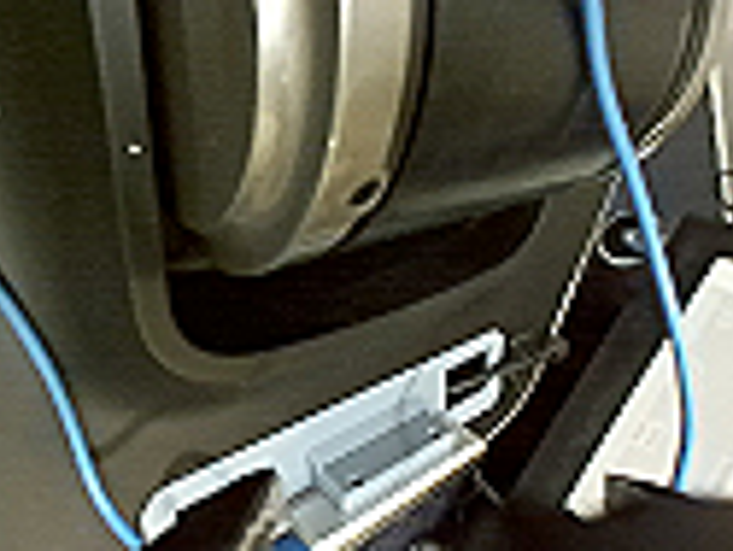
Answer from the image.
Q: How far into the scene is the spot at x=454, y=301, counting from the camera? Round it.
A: 24 centimeters
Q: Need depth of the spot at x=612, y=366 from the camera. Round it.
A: 98 centimeters
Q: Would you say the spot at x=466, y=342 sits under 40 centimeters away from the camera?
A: yes
